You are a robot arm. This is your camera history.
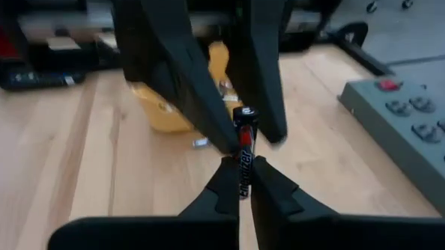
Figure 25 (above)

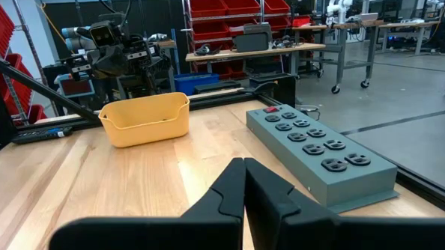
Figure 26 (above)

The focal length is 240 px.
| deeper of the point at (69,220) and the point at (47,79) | The point at (47,79) |
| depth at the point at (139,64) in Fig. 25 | 12.3 cm |
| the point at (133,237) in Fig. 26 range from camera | 3.5 cm |
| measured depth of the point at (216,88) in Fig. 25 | 9.9 cm |
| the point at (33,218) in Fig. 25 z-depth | 26.1 cm |
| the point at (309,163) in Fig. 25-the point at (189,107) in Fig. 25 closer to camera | The point at (189,107) in Fig. 25 |
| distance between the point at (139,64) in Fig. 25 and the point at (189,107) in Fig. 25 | 4.0 cm |
